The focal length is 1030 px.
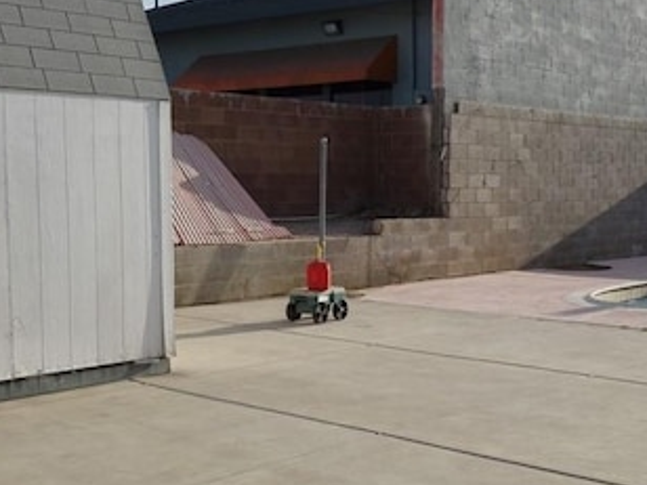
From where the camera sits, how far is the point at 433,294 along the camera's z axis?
12865mm

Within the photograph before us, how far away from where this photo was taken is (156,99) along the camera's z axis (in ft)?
24.2

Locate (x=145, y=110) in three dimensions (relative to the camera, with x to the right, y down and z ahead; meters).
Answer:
(-1.20, -0.90, 7.34)

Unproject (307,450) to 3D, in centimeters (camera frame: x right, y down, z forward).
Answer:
(-8, 110, 541)

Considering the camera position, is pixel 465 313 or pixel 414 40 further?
pixel 414 40

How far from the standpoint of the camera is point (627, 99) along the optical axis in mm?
24496

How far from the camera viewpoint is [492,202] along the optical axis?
15766 millimetres

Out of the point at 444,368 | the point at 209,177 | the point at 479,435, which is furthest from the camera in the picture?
the point at 209,177

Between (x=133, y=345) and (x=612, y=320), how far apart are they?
5190 millimetres

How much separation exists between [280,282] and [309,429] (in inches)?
261

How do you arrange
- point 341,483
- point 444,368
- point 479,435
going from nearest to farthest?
point 341,483, point 479,435, point 444,368

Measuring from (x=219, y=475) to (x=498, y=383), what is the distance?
9.12 ft

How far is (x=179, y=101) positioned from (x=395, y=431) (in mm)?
8595

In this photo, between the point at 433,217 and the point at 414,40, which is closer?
the point at 433,217

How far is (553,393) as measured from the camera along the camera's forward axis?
676cm

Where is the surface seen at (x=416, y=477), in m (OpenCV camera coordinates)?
(0.44, 1.13, 4.86)

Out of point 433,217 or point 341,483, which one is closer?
point 341,483

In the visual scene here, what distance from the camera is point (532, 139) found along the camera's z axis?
645 inches

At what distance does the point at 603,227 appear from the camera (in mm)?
18036

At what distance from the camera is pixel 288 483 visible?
4.82 m

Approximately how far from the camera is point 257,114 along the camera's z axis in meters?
14.3

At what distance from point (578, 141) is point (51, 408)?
41.4ft

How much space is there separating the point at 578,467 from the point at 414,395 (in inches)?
74.5
